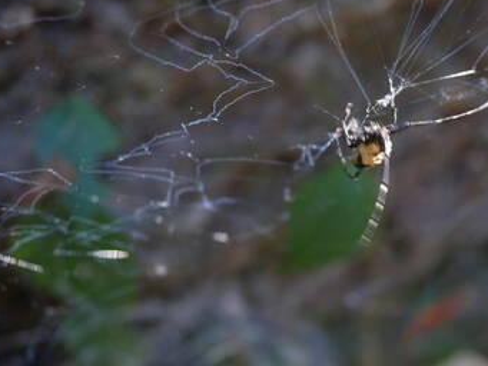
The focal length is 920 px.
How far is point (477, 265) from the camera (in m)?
0.243
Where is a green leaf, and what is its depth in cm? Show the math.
Position in the image: (328, 218)
Endpoints: (292, 269), (364, 172)
Span in the image = √((364 - 292)² + (269 - 172)²) = 121 px
True span ≈ 2.7 cm
Depth = focal length · true span / span in the image = 920 · 2.7 / 121 = 20.5 cm
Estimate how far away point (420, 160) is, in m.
0.215
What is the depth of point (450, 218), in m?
0.229
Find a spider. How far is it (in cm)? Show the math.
Position in the image: (381, 145)
Endpoints: (351, 177), (470, 72)
Span in the image = √((470 - 351)² + (177 - 72)²) = 159 px
True span ≈ 3.1 cm
Depth = focal length · true span / span in the image = 920 · 3.1 / 159 = 17.9 cm
